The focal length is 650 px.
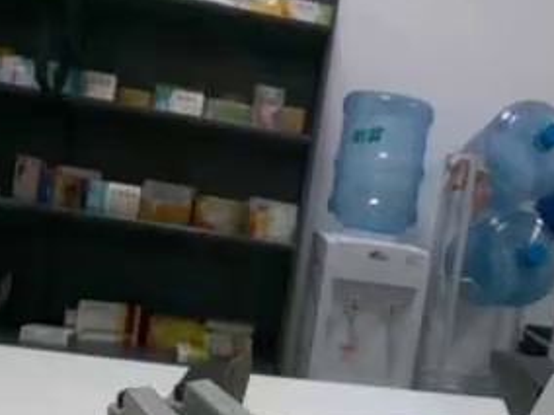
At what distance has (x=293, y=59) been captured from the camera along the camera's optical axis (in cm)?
204.4

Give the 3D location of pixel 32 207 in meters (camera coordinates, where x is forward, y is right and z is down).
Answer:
(1.799, -0.649, 0.001)

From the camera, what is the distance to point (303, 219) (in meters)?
2.032

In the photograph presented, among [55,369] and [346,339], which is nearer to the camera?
[55,369]

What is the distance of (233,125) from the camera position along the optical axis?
6.141 ft

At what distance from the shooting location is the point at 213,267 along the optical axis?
205.6 centimetres

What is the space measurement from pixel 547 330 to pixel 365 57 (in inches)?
41.99

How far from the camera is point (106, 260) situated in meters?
2.042

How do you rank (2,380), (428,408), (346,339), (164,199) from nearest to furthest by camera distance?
(2,380), (428,408), (346,339), (164,199)

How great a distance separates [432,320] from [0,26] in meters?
1.609

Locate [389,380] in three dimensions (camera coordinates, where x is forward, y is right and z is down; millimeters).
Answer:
(1758, 314, 482)

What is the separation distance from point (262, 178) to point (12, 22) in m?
0.868

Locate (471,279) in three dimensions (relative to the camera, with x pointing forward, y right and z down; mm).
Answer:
(1793, 557, 206)

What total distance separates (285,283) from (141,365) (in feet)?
4.324

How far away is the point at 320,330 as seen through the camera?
172.2 centimetres

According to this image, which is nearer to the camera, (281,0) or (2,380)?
(2,380)

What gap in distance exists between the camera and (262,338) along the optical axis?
205.9 centimetres

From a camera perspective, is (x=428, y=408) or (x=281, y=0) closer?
(x=428, y=408)

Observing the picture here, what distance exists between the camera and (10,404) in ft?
1.930

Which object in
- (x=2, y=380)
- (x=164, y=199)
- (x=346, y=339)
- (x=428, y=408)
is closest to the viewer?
(x=2, y=380)

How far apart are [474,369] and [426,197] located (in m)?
0.608

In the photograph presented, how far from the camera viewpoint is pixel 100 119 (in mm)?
2051

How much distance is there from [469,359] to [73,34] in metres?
1.565
